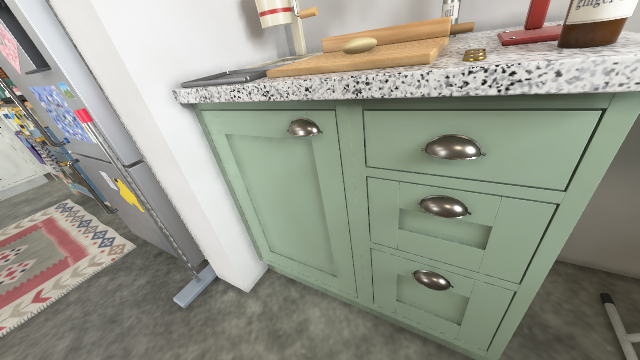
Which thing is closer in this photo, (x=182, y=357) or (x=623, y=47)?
(x=623, y=47)

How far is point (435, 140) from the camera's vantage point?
0.429 metres

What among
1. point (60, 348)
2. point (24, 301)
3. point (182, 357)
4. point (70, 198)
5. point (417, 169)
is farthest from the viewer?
point (70, 198)

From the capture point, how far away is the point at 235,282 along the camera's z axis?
1.117m

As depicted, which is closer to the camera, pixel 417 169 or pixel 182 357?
pixel 417 169

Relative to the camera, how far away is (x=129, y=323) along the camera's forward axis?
1.069m

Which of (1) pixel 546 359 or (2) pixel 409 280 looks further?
(1) pixel 546 359

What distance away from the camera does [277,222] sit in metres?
0.882

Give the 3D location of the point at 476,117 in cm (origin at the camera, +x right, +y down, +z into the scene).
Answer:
(25.8, -10.3, 38.2)

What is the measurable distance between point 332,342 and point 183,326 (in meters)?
0.662

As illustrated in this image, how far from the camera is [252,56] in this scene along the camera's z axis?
3.046 ft

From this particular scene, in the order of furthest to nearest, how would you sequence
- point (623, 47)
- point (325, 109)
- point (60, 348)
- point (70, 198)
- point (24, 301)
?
point (70, 198)
point (24, 301)
point (60, 348)
point (325, 109)
point (623, 47)

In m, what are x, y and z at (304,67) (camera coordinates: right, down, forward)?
(-0.033, -0.241, 0.496)

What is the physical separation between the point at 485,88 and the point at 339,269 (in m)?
0.693

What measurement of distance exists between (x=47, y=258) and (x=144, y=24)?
6.234 feet

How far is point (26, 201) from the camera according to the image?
2408 mm

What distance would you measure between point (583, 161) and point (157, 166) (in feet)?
3.586

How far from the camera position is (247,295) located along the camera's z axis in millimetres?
1097

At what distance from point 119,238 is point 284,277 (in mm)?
1302

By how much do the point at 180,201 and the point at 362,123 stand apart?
2.582ft

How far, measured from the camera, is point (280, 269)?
1.146 meters

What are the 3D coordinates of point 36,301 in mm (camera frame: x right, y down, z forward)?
(-1527, 654, 1250)

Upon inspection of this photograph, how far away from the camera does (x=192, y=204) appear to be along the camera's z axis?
2.831ft
